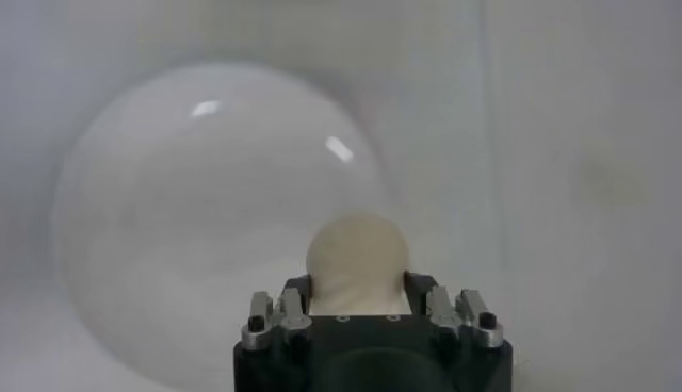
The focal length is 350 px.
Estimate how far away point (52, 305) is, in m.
0.302
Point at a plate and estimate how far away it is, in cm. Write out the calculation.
Pixel: (160, 234)
Edge pixels: (92, 332), (315, 89)
Apparent size = sqrt((315 - 92)^2 + (332 - 89)^2) = 330 px
Actual size ≈ 32.7 cm
Distance = focal length * actual size / apparent size = 350 * 32.7 / 330 = 34.7 cm
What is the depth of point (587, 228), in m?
0.434
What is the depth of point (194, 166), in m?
0.349
